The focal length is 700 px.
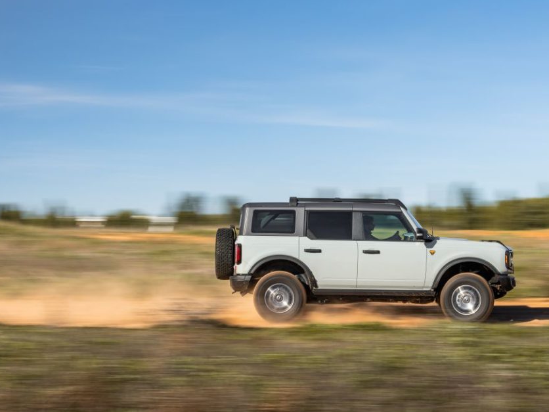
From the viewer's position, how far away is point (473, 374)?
6.76 m

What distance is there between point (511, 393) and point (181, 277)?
38.7ft

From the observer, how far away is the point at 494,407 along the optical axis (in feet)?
19.4

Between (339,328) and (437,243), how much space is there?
7.16ft

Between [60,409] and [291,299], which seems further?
[291,299]

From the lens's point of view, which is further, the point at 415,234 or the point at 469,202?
the point at 469,202

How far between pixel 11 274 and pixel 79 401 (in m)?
12.2

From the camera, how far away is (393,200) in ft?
36.2

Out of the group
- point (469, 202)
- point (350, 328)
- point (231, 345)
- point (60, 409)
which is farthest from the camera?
point (469, 202)

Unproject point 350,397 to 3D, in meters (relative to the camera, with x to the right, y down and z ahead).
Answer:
(0.66, 1.66, 6.06)

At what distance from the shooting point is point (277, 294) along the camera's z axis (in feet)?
35.9

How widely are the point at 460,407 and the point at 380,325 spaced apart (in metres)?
4.39

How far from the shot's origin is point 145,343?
840 cm

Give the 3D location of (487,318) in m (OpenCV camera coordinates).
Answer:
(3.57, 1.88, 11.67)

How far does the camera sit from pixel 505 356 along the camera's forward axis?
7642 mm

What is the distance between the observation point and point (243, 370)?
22.6ft

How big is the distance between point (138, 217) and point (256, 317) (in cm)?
2332

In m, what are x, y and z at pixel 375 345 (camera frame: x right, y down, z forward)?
(1.20, 1.66, 8.33)

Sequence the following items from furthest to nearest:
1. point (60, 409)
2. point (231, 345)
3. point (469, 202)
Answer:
point (469, 202)
point (231, 345)
point (60, 409)

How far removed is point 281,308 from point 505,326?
3.36 metres

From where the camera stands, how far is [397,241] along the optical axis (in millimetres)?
10952

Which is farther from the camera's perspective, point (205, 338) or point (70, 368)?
point (205, 338)

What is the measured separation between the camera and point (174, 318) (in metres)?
11.6
